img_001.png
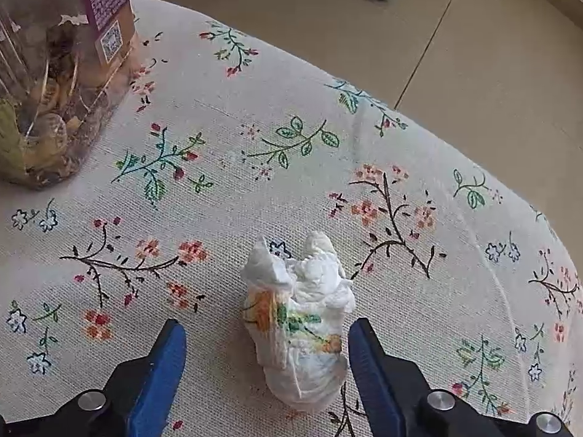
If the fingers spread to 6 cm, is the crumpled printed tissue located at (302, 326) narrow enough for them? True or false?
True.

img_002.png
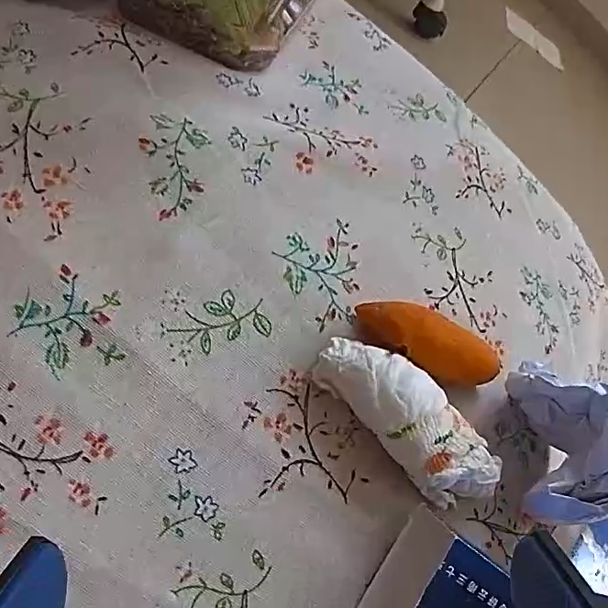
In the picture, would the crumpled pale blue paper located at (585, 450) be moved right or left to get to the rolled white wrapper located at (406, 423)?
left

